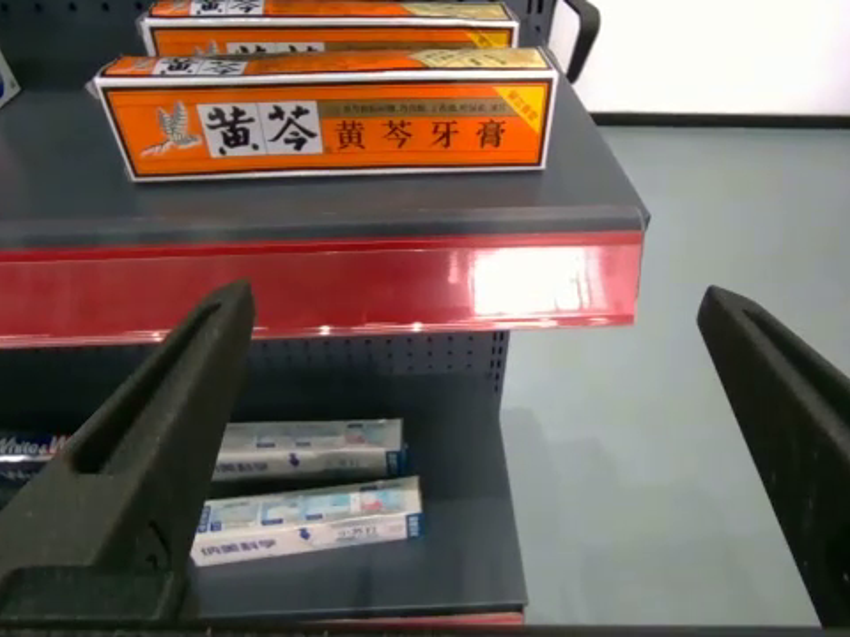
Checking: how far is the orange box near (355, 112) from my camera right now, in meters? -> Around 0.257 m
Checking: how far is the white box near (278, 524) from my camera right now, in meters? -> Around 0.557 m
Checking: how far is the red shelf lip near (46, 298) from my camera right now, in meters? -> Around 0.248 m
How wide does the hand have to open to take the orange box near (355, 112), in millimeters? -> Around 52 mm
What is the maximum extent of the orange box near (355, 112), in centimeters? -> Around 19.4 cm
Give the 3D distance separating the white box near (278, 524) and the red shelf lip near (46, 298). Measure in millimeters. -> Around 373 mm
